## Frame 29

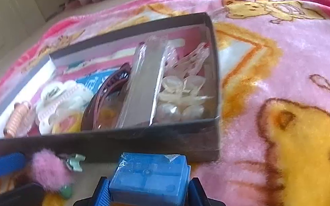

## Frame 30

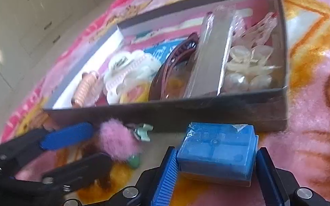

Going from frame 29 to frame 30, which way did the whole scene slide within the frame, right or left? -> right
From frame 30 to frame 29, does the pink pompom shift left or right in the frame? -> left
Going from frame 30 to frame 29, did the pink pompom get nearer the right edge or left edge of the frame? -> left edge
